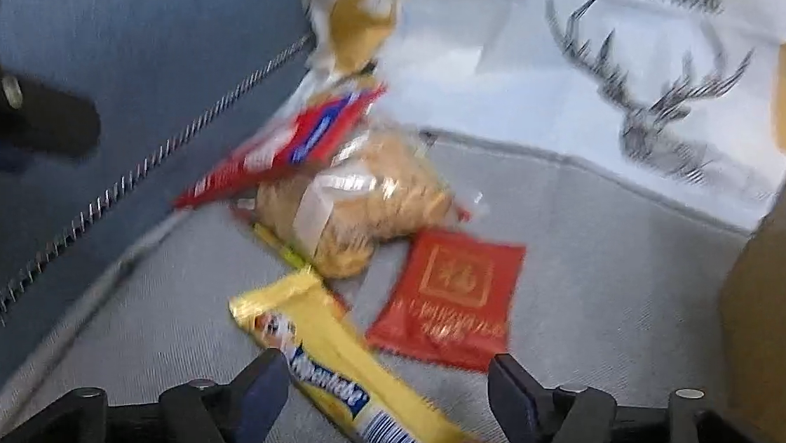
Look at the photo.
> If a detector's box for the long red packet at <289, 143> landed squarely on the small red sachet at <454, 295>, is the box displaced to the right or left of where it belongs?
right
> Measured horizontally, which is nearer the left border of the photo: the small red sachet at <454, 295> or the long red packet at <289, 143>?
the long red packet
